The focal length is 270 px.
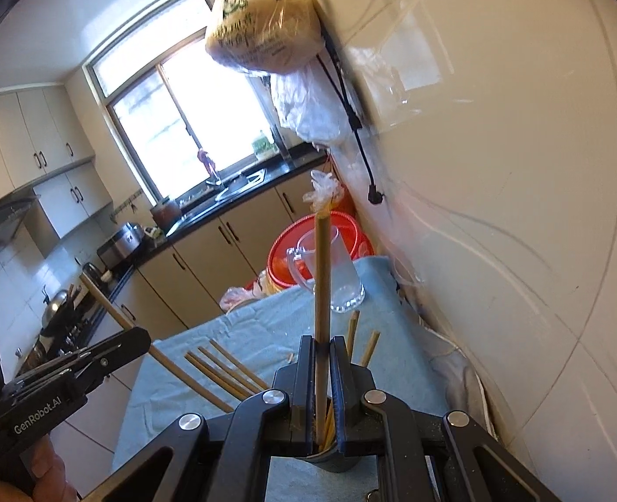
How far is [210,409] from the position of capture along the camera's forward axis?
0.43 metres

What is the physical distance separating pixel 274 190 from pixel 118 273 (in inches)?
48.32

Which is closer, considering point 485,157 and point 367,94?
point 485,157

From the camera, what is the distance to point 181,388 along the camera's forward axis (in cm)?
50.4

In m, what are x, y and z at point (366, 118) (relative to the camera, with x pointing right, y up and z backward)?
(0.114, 0.272, -0.493)

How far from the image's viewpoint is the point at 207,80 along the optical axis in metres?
1.65

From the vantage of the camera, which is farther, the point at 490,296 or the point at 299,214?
the point at 299,214

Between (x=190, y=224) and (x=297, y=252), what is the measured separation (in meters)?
1.25

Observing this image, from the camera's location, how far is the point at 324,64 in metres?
0.50

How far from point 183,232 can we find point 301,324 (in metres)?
1.27

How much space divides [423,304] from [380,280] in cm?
26.8

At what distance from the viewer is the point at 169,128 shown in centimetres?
178.9

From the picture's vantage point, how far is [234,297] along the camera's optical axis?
41.46 inches

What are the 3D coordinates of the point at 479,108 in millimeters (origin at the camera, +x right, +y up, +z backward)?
(146, 128, -175)

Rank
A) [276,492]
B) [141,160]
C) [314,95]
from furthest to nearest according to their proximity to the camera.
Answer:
[141,160] > [314,95] > [276,492]

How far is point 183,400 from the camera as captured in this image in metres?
0.47

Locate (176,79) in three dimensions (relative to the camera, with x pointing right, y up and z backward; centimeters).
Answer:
(-102.6, 135.5, -160.2)

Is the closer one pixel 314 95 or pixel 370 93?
pixel 370 93

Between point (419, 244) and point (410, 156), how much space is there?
222 mm

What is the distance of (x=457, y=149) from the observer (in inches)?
9.71

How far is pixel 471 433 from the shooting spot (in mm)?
52

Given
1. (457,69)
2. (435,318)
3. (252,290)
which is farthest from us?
(252,290)

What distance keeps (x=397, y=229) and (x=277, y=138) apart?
4.558 ft
